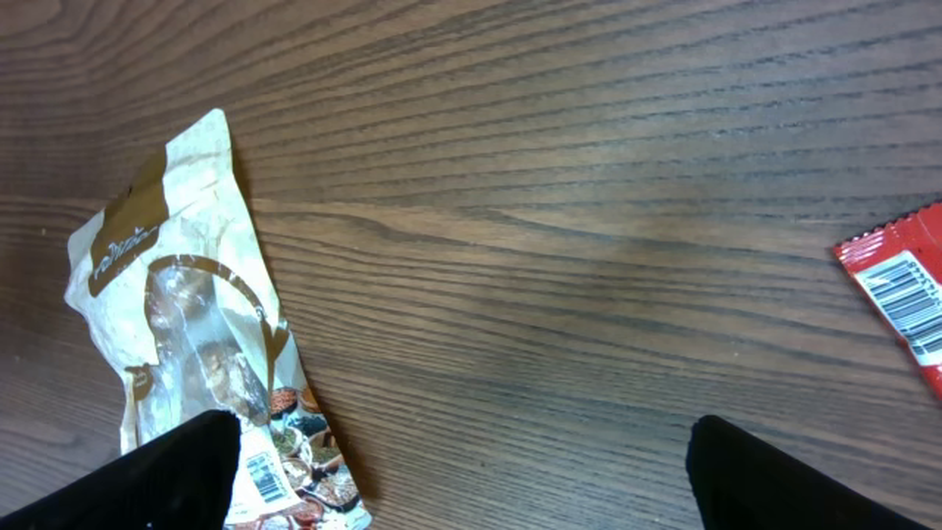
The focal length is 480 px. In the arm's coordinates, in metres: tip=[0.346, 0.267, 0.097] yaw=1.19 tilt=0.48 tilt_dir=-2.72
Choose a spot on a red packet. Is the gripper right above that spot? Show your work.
Red packet: pixel (891, 258)
Spot straight below the gripper: (560, 325)
Error right in the picture ~ 0.105 m
Error up in the picture ~ 0.031 m
Picture right, in the arm's axes = (cos(yaw), sin(yaw)) = (cos(1.19), sin(1.19)) = (0.372, 0.928)
Picture up, in the arm's axes = (-sin(yaw), cos(yaw)) = (-0.928, 0.372)
Move = error right * picture right + error up * picture up = 0.105 * (0.372, 0.928) + 0.031 * (-0.928, 0.372) = (0.010, 0.109) m
Goal = tip + move = (0.346, 0.267) + (0.010, 0.109) = (0.356, 0.376) m
Distance to move = sqrt(0.010**2 + 0.109**2) = 0.109 m
Lined up (within 0.02 m)? 0.109 >= 0.02, so no
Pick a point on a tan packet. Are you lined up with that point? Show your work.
Tan packet: pixel (171, 295)
Spot straight below the gripper: (560, 325)
Error right in the picture ~ -0.192 m
Error up in the picture ~ 0.003 m
Picture right, in the arm's axes = (cos(yaw), sin(yaw)) = (cos(1.19), sin(1.19)) = (0.372, 0.928)
Picture up, in the arm's axes = (-sin(yaw), cos(yaw)) = (-0.928, 0.372)
Move = error right * picture right + error up * picture up = -0.192 * (0.372, 0.928) + 0.003 * (-0.928, 0.372) = (-0.074, -0.177) m
Goal = tip + move = (0.346, 0.267) + (-0.074, -0.177) = (0.272, 0.090) m
Distance to move = sqrt((-0.074)**2 + (-0.177)**2) = 0.192 m
Lined up (within 0.02 m)? 0.192 >= 0.02, so no
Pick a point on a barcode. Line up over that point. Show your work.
Barcode: pixel (267, 479)
Spot straight below the gripper: (560, 325)
Error right in the picture ~ -0.130 m
Error up in the picture ~ -0.080 m
Picture right, in the arm's axes = (cos(yaw), sin(yaw)) = (cos(1.19), sin(1.19)) = (0.372, 0.928)
Picture up, in the arm's axes = (-sin(yaw), cos(yaw)) = (-0.928, 0.372)
Move = error right * picture right + error up * picture up = -0.130 * (0.372, 0.928) + (-0.080) * (-0.928, 0.372) = (0.026, -0.150) m
Goal = tip + move = (0.346, 0.267) + (0.026, -0.150) = (0.372, 0.117) m
Distance to move = sqrt(0.026**2 + (-0.150)**2) = 0.152 m
Already lined up (within 0.02 m)? 0.152 >= 0.02, so no
